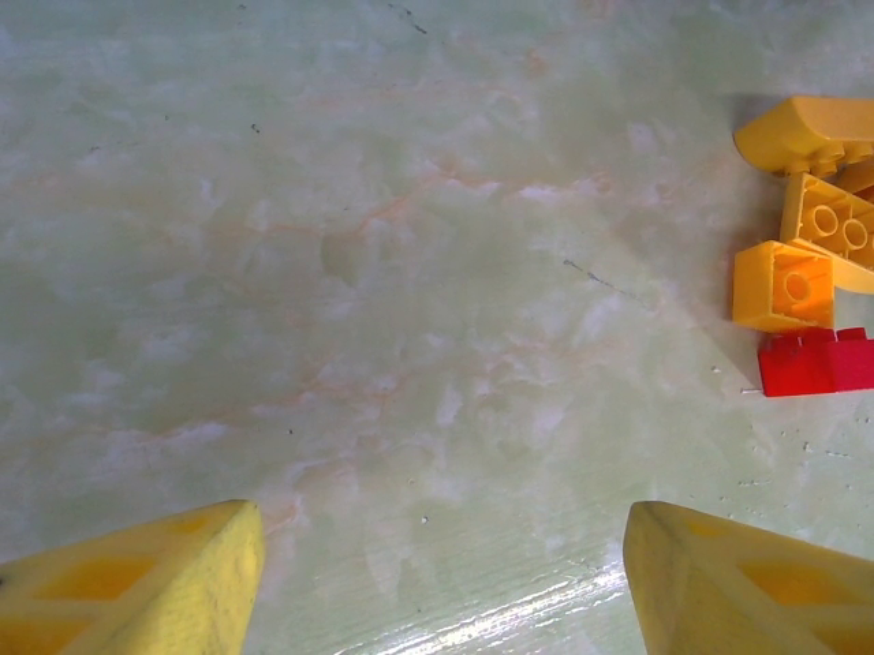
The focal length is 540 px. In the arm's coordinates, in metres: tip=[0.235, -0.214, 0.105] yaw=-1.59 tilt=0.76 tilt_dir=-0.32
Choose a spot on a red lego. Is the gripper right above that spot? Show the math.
Red lego: pixel (813, 362)
Spot straight below the gripper: (371, 469)
Error right in the image ≈ 0.165 m
Error up in the image ≈ 0.040 m
Image right, in the arm's axes = (cos(yaw), sin(yaw)) = (cos(-1.59), sin(-1.59)) = (-0.019, -1.000)
Image up, in the arm's axes = (-sin(yaw), cos(yaw)) = (1.000, -0.019)
Move = error right · image right + error up · image up = 0.165 · (-0.019, -1.000) + 0.040 · (1.000, -0.019) = (0.037, -0.166) m
Goal = tip + move = (0.235, -0.214) + (0.037, -0.166) = (0.272, -0.380) m
Distance to move = √(0.037² + (-0.166)²) = 0.170 m
Lined up (within 0.02 m)? 0.170 ≥ 0.02, so no
